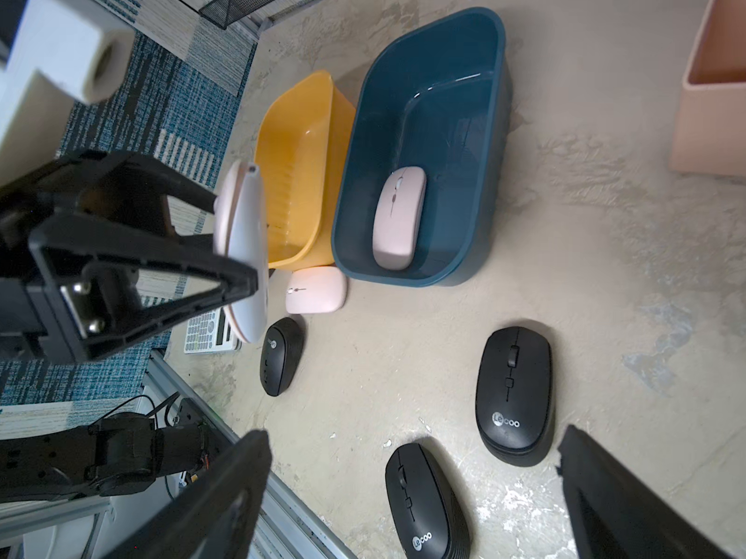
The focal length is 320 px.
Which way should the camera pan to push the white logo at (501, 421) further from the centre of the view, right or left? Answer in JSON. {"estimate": "left"}
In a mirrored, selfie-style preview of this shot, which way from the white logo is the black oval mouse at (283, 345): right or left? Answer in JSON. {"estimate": "right"}
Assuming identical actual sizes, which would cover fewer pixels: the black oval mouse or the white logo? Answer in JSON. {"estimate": "the black oval mouse"}
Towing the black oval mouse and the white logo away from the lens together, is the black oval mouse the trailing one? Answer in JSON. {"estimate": "no"}
